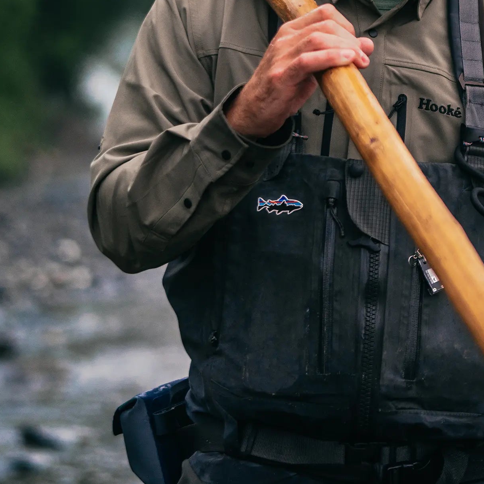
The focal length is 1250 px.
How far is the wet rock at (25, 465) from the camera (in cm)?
699.2
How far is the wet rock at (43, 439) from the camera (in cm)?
743.0
